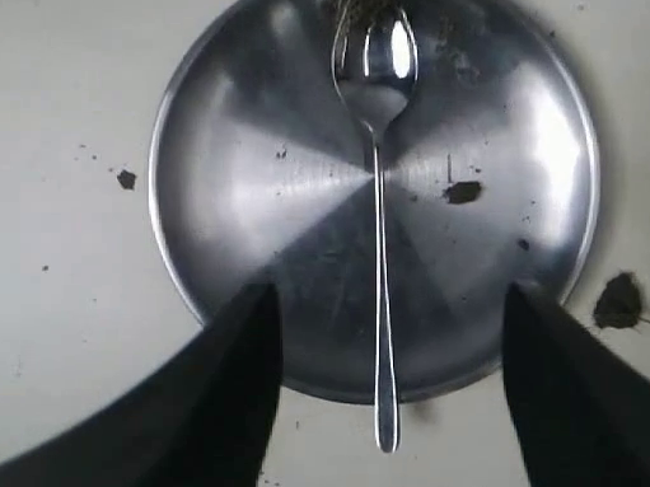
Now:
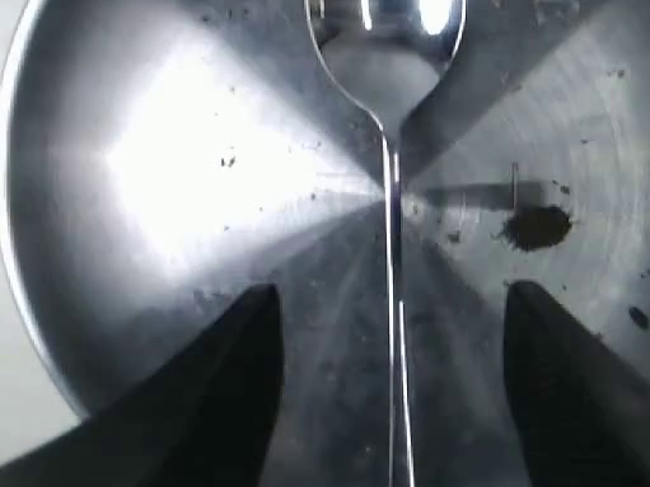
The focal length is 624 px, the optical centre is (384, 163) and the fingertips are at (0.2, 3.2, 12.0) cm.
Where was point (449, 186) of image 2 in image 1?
[411, 169]
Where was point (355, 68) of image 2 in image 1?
[358, 96]
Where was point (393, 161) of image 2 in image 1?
[379, 153]
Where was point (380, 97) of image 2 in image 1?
[372, 113]
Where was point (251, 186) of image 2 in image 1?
[295, 170]
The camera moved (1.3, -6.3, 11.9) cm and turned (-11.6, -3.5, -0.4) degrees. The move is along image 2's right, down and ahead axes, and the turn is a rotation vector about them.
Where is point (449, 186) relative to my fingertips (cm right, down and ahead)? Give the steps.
Same point in image 1: (411, 169)
Lens distortion: small
Without the rotation = (411, 169) rotated by (11.6, 3.5, 0.4) degrees = (451, 41)
Parallax in y = 41 - 186 = -145 px
Pixels from centre = 41 - 163 = -122 px
Depth = (focal length * move down - pixels from centre * move ahead) / parallax = (624 * (-6.3) - (-122) * 11.9) / (-145) = (-3931.2 - (-1451.8)) / (-145) = -2479.4 / (-145) = 17.1 cm
Right of the camera = (x - centre x) * depth / focal length = (449 - 384) * 17.1 / 624 = 1.8 cm
Down from the camera = (y - centre y) * depth / focal length = (186 - 163) * 17.1 / 624 = 0.6 cm
From the fingertips = (right, down, depth) - fingertips = (1.8, 0.6, 17.1) - (0.2, 3.2, 12.0) = (1.6, -2.6, 5.1) cm
Is that point where the fingertips would close? no
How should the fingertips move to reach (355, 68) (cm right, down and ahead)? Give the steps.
Same point in image 1: (358, 96)
Lens distortion: small
Without the rotation = (358, 96) rotated by (11.6, 3.5, 0.4) degrees = (397, -36)
Parallax in y = -36 - 68 = -104 px
Pixels from centre = -36 - 163 = -199 px
Depth = (focal length * move down - pixels from centre * move ahead) / parallax = (624 * (-6.3) - (-199) * 11.9) / (-104) = (-3931.2 - (-2368.1)) / (-104) = -1563.1 / (-104) = 15.0 cm
Right of the camera = (x - centre x) * depth / focal length = (355 - 384) * 15.0 / 624 = -0.7 cm
Down from the camera = (y - centre y) * depth / focal length = (68 - 163) * 15.0 / 624 = -2.3 cm
From the fingertips = (right, down, depth) - fingertips = (-0.7, -2.3, 15.0) - (0.2, 3.2, 12.0) = (-0.9, -5.5, 3.0) cm
Is that point where the fingertips would close? no
